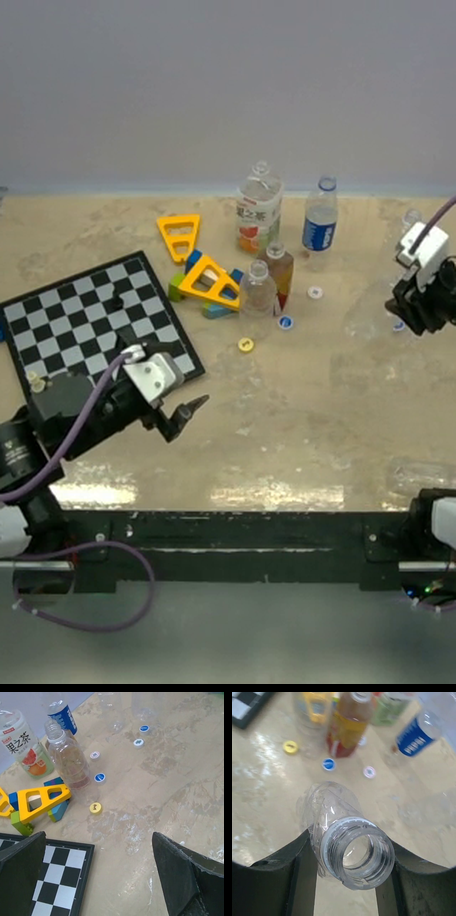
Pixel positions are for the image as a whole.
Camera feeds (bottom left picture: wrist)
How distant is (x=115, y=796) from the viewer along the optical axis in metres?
0.45

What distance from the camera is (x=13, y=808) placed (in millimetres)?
485

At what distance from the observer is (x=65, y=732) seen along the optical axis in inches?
12.25

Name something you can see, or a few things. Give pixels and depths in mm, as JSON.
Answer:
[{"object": "blue cap", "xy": [99, 777], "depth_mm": 480}, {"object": "yellow cap", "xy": [95, 808], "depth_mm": 434}, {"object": "chessboard", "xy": [50, 879], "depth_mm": 350}, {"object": "upright open bottle", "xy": [68, 762], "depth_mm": 329}]

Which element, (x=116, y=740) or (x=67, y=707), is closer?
(x=67, y=707)

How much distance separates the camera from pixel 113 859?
369 millimetres

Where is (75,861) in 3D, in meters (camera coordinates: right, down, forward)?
(-0.073, 0.115, 0.360)

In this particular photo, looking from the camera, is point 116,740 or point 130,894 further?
point 116,740

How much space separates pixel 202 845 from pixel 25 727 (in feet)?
1.56

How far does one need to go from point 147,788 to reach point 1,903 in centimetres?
39.8

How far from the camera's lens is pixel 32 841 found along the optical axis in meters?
0.12

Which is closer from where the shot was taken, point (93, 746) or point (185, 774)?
point (185, 774)

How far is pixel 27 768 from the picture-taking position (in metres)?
0.50

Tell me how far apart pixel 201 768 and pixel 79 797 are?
304 millimetres

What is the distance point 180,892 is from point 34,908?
328 mm

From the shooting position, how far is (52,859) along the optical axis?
1.221 feet

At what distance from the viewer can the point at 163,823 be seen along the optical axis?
15.30 inches

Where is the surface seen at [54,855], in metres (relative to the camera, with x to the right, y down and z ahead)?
(-0.120, 0.109, 0.375)
